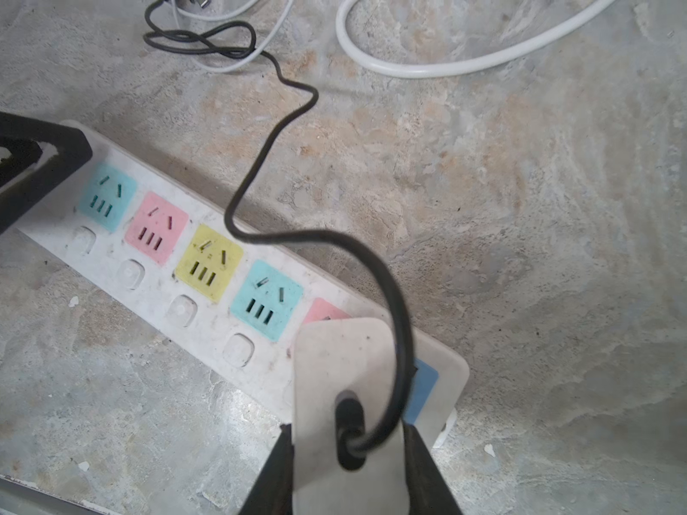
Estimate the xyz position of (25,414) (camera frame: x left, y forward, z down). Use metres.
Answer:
(0.239, 0.218, 0.110)

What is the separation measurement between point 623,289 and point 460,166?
0.116 meters

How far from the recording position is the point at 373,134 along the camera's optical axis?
0.661 feet

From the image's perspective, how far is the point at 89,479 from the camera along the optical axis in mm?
202

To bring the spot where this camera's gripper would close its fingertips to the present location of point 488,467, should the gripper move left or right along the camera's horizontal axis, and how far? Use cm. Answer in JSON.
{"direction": "right", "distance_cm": 8.5}

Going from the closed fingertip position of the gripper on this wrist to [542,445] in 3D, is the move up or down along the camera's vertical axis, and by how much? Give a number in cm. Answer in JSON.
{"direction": "down", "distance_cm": 4.6}

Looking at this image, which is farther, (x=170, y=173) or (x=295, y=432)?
(x=170, y=173)

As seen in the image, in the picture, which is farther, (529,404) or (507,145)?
(507,145)

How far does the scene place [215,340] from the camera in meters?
0.168

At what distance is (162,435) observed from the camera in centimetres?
19.7

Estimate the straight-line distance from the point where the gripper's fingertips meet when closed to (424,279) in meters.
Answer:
0.113

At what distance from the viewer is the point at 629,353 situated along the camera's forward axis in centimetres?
15.8

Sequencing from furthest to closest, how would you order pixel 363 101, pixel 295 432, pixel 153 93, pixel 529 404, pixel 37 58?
pixel 37 58
pixel 153 93
pixel 363 101
pixel 529 404
pixel 295 432

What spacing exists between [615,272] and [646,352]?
0.148ft

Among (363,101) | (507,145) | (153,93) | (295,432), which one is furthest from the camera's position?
(153,93)

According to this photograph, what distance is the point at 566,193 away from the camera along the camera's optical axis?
176 millimetres

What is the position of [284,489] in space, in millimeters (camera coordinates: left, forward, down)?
(14, 66, 51)

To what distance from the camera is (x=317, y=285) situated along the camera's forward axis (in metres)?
0.163

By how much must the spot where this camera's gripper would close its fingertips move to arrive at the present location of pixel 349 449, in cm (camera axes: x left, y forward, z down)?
(0.0, -1.6, -0.9)

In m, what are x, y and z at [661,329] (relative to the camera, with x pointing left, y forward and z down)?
(-0.182, 0.157, 0.038)

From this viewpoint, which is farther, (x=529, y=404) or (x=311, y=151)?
(x=311, y=151)

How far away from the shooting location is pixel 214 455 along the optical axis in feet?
0.621

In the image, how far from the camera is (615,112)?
0.177m

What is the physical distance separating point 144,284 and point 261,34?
18.5 cm

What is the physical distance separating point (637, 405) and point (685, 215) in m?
0.106

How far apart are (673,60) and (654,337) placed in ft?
0.509

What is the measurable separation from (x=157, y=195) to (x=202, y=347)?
0.093 m
